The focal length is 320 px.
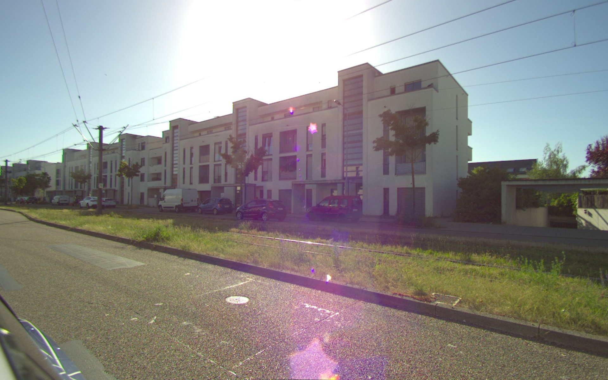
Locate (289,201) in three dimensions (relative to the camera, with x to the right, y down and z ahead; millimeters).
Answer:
(-989, 1273, 33353)

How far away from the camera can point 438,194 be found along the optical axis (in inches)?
984

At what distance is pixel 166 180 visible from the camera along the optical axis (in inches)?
1963

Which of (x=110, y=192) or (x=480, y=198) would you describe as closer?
(x=480, y=198)

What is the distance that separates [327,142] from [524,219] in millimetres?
16856

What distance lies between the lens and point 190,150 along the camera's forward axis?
45.8 meters

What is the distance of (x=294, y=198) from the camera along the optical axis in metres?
28.8

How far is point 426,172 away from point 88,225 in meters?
21.8

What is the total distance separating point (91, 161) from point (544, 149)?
8510 centimetres

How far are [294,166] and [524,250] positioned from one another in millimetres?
27286

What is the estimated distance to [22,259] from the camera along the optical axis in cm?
739

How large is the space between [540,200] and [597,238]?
1990cm

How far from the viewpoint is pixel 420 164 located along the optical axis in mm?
24825

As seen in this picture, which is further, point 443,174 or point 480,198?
point 443,174

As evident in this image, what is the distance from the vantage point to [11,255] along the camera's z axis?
7867 millimetres

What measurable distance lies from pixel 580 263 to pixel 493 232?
859cm

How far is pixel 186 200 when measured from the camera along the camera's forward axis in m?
32.7

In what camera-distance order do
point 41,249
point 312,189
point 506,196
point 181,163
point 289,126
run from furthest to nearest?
point 181,163 → point 289,126 → point 312,189 → point 506,196 → point 41,249

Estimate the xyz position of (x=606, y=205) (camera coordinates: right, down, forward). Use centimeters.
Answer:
(2224, 119, 2286)

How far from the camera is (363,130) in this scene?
27.8 metres

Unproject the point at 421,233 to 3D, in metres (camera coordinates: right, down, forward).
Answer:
(5.36, 1.89, 13.88)

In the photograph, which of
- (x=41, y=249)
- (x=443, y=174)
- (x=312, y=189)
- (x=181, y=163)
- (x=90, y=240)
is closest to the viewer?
(x=41, y=249)
